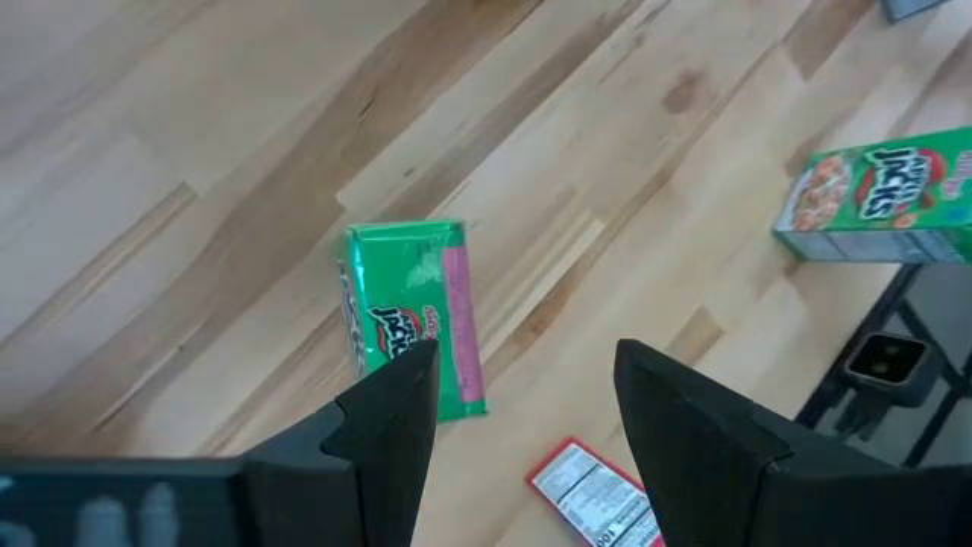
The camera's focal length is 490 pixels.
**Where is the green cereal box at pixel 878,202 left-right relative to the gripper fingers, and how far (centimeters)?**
About 23.9 centimetres to the right, I think.

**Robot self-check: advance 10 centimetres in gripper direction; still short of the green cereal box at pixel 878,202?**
yes

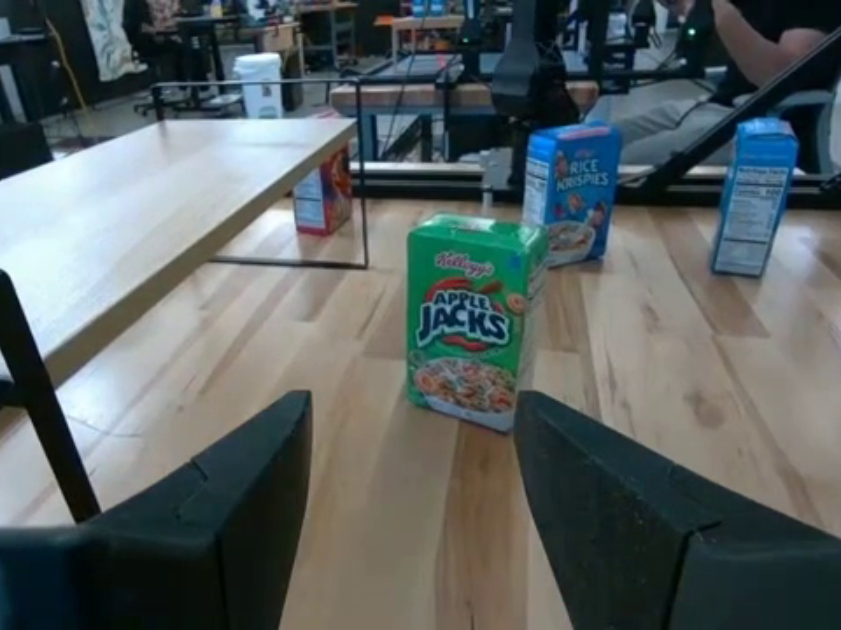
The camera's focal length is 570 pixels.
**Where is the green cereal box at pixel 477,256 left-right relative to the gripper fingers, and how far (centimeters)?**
About 4.7 centimetres to the right, I think.

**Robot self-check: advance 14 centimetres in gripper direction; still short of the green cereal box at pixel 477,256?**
yes

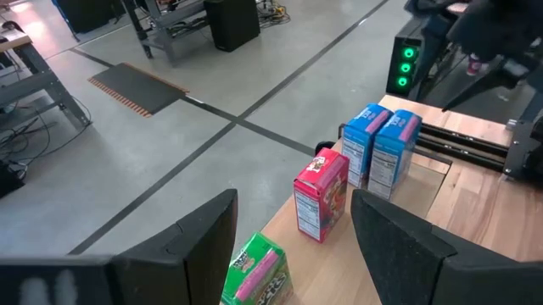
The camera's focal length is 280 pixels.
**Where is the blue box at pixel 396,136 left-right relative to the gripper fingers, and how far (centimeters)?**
About 15.5 centimetres to the right, I think.

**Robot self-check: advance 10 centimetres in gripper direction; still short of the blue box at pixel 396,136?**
yes

